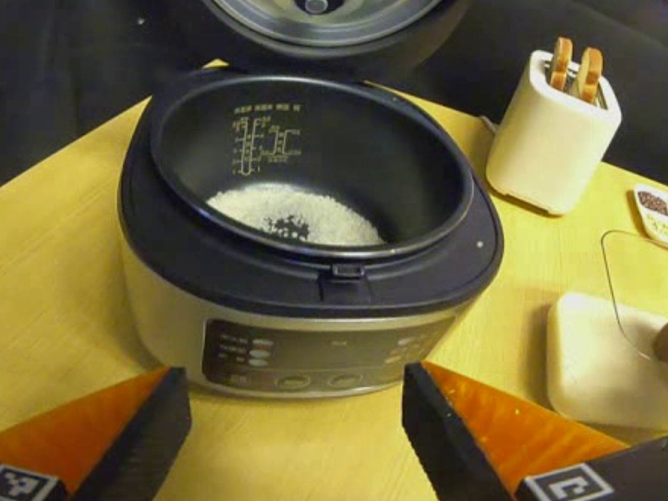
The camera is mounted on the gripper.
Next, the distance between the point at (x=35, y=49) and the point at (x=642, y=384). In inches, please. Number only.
42.0
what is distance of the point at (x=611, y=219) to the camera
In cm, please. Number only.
58.8
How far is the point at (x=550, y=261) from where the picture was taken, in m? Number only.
0.497
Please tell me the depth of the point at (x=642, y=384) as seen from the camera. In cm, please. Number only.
34.9
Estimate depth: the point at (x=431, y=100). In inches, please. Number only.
30.2
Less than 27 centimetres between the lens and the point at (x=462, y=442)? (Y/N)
Y.
